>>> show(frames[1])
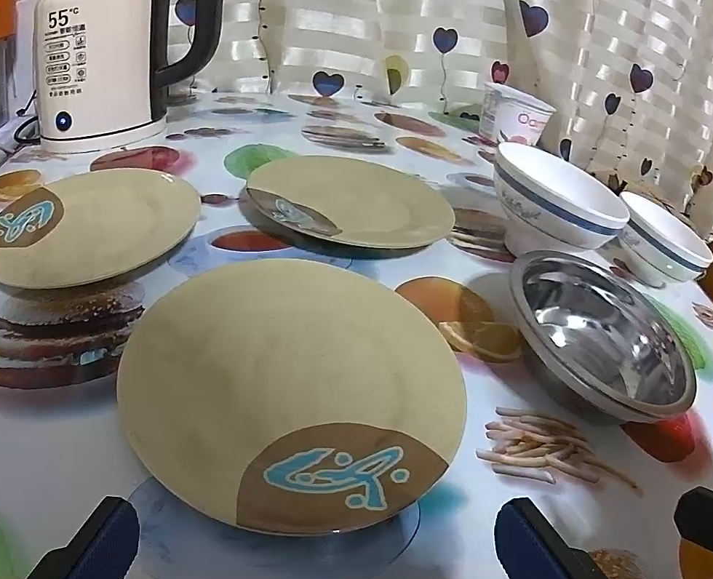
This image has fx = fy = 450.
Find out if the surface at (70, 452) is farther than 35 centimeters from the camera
No
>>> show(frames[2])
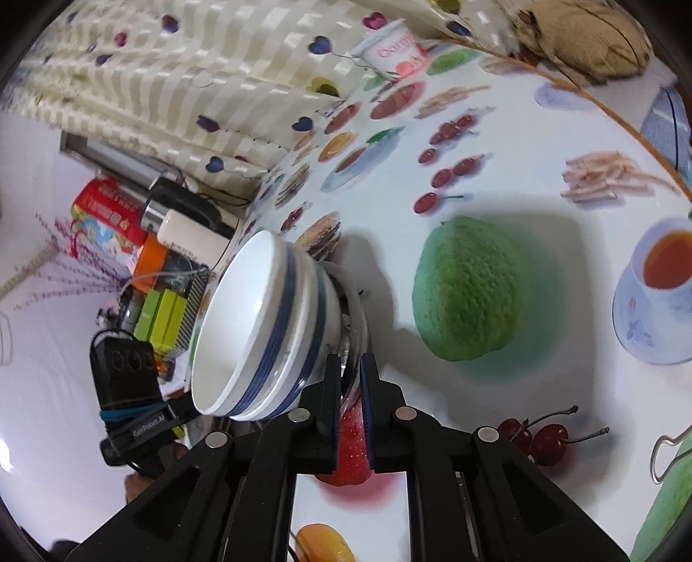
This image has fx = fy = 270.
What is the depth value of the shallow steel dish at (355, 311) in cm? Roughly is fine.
That's 14 centimeters.
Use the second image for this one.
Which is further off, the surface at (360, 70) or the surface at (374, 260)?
The surface at (360, 70), it's more distant.
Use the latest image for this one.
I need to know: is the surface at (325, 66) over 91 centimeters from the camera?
No
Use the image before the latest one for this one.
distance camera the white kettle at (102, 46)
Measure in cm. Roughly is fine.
I'd say 33 centimeters.
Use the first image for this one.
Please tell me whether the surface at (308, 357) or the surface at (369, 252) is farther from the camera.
Looks like the surface at (369, 252).
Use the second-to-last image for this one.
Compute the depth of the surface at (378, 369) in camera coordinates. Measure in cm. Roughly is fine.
20 centimeters from the camera.
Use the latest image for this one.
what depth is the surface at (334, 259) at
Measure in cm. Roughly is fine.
Somewhere near 24 centimeters.
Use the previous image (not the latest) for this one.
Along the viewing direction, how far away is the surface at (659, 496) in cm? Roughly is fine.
The depth is 18 centimeters.
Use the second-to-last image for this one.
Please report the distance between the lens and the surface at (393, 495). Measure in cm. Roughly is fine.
The surface at (393, 495) sits about 15 centimeters away.
